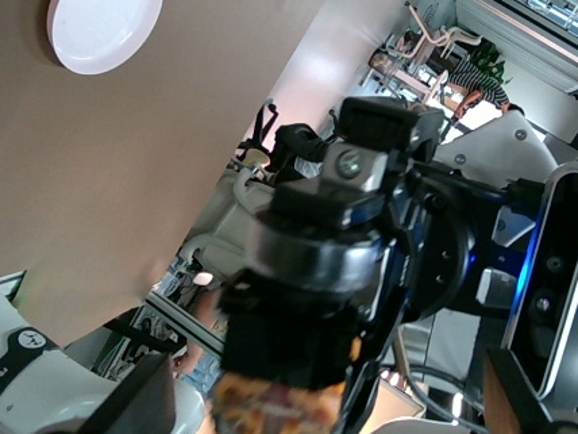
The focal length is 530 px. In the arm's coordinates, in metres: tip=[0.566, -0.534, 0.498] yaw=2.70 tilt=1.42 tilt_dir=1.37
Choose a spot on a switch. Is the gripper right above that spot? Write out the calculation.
Switch: pixel (274, 419)
Going straight down, the gripper lands: left of the picture
Offset right in the picture ~ -0.041 m (measured parallel to the ground, though from here the point appears right of the landing spot)
Offset up in the picture ~ -0.053 m
Picture right, in the arm's axes = (cos(yaw), sin(yaw)) = (cos(2.70), sin(2.70)) = (-0.904, 0.427)
Picture up, in the arm's axes = (-sin(yaw), cos(yaw)) = (-0.427, -0.904)
Move = offset right * picture right + offset up * picture up = -0.041 * (-0.904, 0.427) + (-0.053) * (-0.427, -0.904) = (0.060, 0.030) m
Target = tip + move = (0.566, -0.534) + (0.060, 0.030) = (0.626, -0.504) m
Length of the move = sqrt(0.060**2 + 0.030**2) = 0.067 m
Lined up (within 0.02 m)? 0.067 >= 0.02, so no
